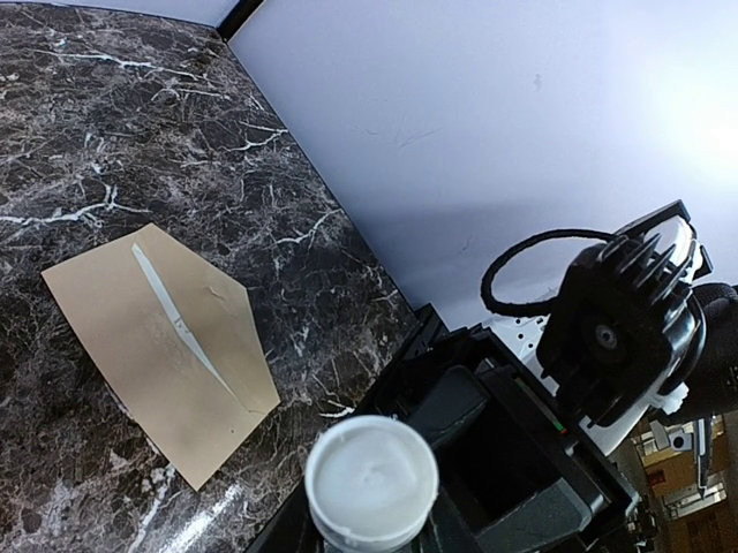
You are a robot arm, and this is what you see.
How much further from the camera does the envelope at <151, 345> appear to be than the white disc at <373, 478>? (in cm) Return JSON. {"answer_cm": 24.3}
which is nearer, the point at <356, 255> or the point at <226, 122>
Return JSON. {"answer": "point at <226, 122>"}
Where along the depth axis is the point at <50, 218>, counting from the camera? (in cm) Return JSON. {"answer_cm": 27.4}
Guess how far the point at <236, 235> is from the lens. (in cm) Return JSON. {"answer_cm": 45.1}
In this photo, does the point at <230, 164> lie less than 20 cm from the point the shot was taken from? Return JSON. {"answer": false}
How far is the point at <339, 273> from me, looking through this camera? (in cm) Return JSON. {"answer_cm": 57.4}
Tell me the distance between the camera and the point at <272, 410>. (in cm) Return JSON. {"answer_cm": 37.0}
